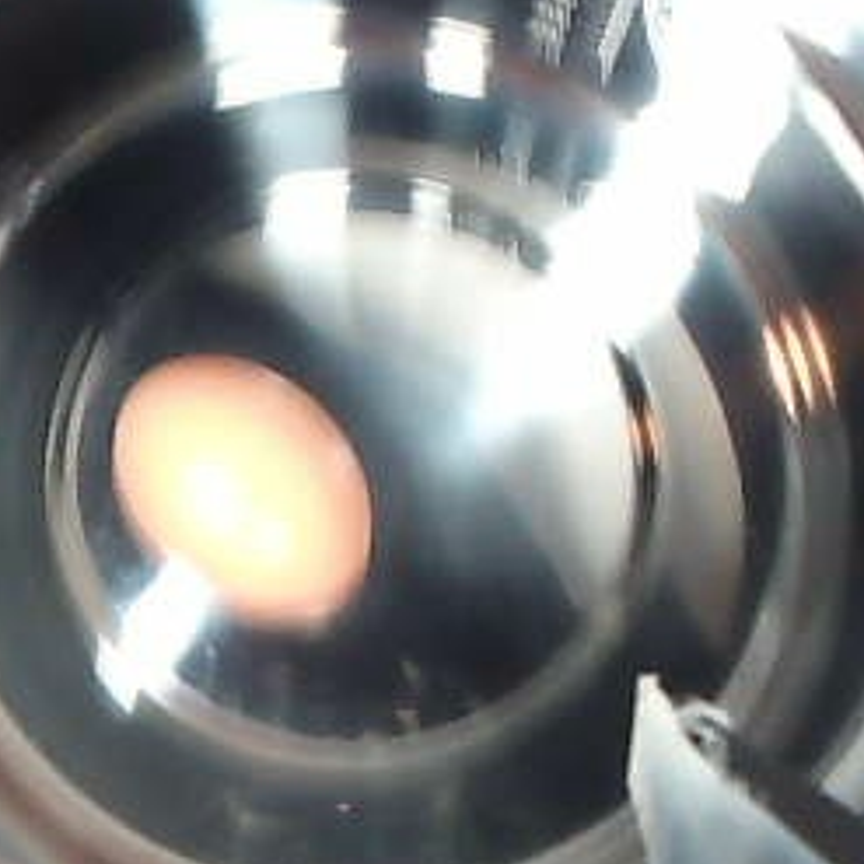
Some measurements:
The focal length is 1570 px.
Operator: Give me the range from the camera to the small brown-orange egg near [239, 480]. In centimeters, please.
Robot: Approximately 34.6 cm.
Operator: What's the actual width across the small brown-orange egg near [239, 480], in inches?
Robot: Something like 2.6 in.
